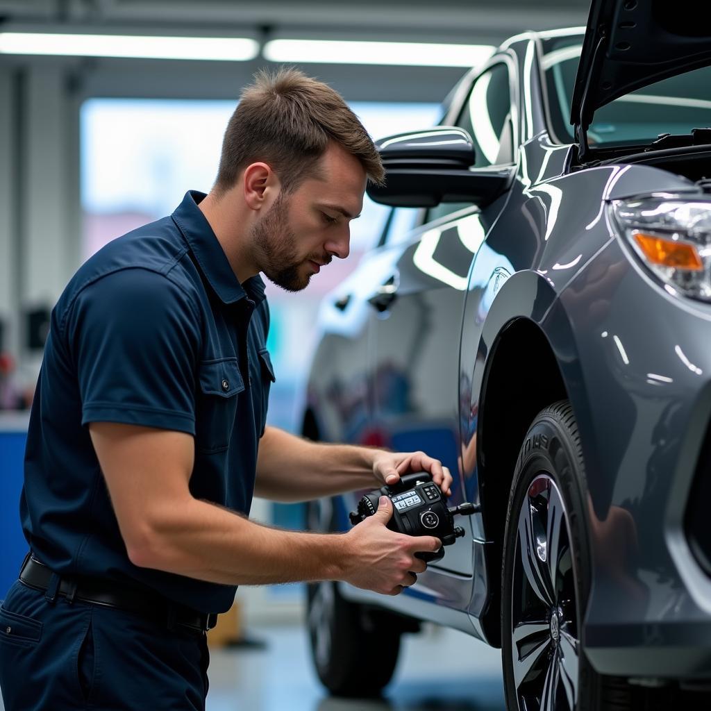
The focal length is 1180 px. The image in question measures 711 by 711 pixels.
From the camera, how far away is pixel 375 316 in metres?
3.02

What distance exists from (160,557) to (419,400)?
1.02 metres

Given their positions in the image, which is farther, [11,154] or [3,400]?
[11,154]

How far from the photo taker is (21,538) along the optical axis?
2943 mm

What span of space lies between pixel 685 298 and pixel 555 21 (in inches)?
246

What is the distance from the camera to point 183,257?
6.08ft

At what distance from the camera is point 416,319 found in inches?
104

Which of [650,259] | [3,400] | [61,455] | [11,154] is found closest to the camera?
[650,259]

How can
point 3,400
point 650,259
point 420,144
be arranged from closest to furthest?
point 650,259, point 420,144, point 3,400

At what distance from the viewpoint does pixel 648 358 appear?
1453 mm

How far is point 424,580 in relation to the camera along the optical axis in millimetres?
2523

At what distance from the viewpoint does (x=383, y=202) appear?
2352 millimetres

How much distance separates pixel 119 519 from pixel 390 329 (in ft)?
4.23

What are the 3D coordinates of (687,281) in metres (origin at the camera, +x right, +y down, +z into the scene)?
(0.41, -0.09, 1.47)

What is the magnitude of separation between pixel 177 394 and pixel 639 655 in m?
0.72

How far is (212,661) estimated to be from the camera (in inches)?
189

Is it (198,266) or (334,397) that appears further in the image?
(334,397)

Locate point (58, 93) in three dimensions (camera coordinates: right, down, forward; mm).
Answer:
(-2040, -1801, 8102)

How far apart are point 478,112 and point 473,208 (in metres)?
0.42

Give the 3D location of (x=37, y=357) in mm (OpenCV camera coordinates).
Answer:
(-2141, 16, 7930)

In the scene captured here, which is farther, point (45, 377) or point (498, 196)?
point (498, 196)

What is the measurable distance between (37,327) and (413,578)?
6.30 m

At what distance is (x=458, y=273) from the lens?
2.36m
